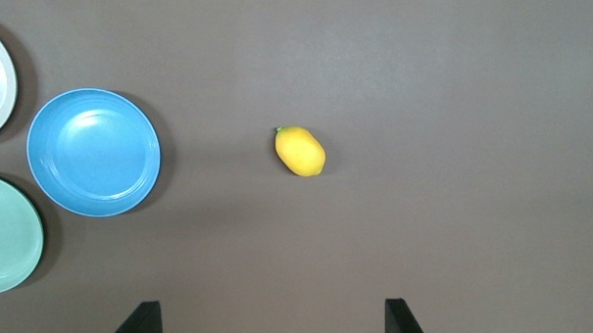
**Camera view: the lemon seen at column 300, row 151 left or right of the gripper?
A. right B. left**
A

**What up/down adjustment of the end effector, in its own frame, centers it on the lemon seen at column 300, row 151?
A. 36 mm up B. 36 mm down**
A

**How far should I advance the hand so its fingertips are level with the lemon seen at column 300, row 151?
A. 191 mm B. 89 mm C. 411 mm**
C

